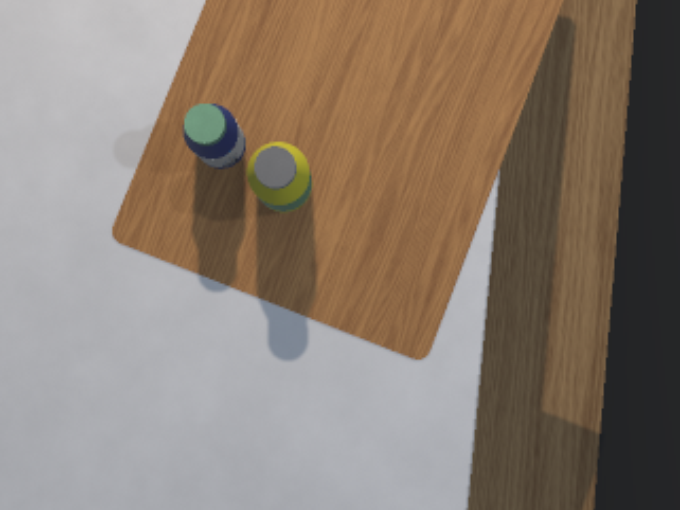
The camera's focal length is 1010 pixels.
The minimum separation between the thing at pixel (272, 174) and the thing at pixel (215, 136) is 19 millimetres.
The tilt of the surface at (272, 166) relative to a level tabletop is 0 deg.
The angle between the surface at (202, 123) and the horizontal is 0 deg.
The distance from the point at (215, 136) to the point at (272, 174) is 55 millimetres.
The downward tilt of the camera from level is 88 deg.
